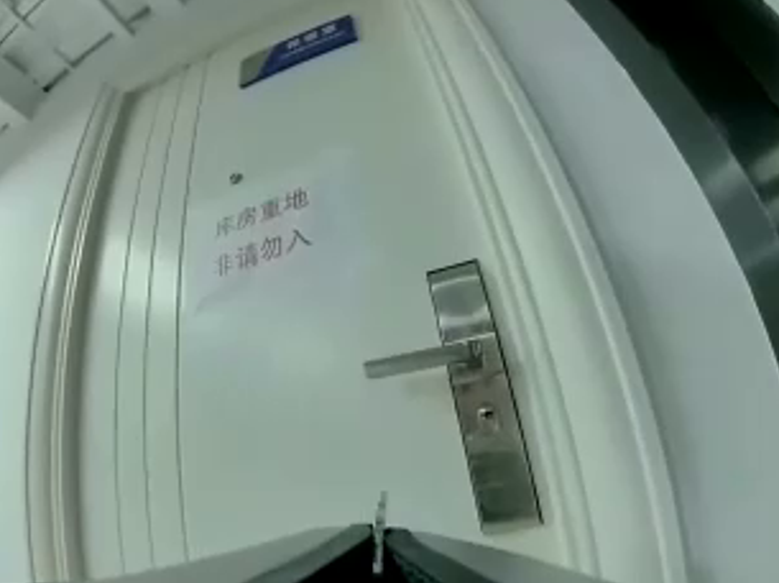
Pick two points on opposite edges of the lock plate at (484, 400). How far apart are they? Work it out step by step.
True size ~ 32.7 cm
Edges: (455, 267), (512, 524)
Size in pixels = sqrt((512 - 455)**2 + (524 - 267)**2) = 263 px
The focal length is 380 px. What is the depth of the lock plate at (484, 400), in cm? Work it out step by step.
Depth = focal length * true size / size in pixels = 380 * 32.7 / 263 = 47.2 cm
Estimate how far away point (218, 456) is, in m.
0.539
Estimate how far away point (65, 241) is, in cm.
74.1
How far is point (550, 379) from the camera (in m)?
0.411
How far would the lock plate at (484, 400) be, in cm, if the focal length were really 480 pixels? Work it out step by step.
Depth = focal length * true size / size in pixels = 480 * 32.7 / 263 = 59.7 cm
